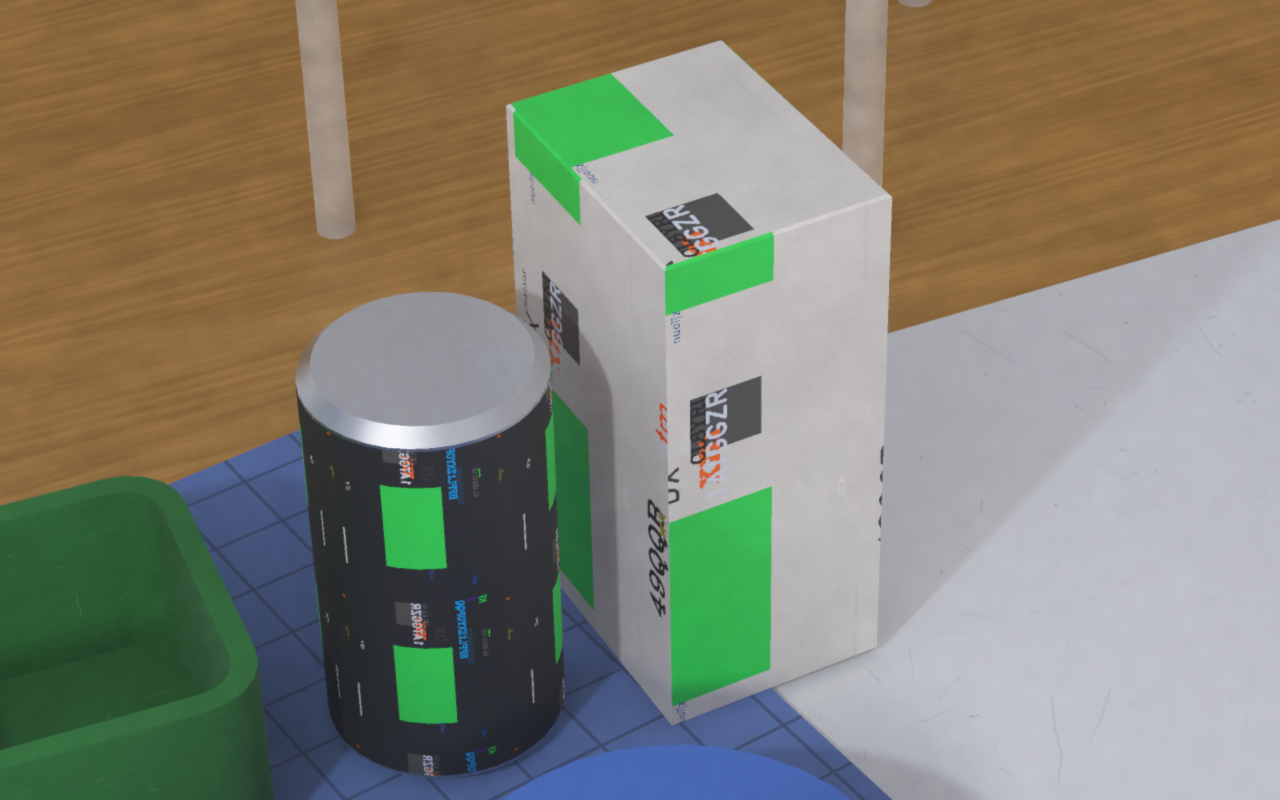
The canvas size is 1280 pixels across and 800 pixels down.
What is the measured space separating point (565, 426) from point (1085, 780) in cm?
17.3

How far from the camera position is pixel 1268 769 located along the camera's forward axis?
35.63 inches

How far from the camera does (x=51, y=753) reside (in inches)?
32.70

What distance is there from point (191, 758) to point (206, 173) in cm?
164.1

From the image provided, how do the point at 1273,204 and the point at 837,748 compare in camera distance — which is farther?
the point at 1273,204

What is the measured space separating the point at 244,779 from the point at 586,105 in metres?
0.200

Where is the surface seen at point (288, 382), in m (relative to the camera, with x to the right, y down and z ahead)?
(-0.239, -0.012, 2.250)

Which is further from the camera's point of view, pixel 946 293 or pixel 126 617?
pixel 946 293

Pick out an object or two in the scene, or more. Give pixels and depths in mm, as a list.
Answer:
- can (434,531): 847 mm

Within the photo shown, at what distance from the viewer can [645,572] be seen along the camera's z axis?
90.1cm

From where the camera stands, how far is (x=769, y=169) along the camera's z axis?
0.859 metres

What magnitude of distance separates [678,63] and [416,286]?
144.5 centimetres

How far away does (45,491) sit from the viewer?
2.161 m

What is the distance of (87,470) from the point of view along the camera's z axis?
2178 mm

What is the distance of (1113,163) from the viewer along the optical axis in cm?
244.4

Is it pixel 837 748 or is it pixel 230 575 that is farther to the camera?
pixel 230 575

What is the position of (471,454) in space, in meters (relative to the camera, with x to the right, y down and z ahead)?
(-0.042, 0.014, 0.835)

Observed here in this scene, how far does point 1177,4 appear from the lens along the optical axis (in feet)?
8.604
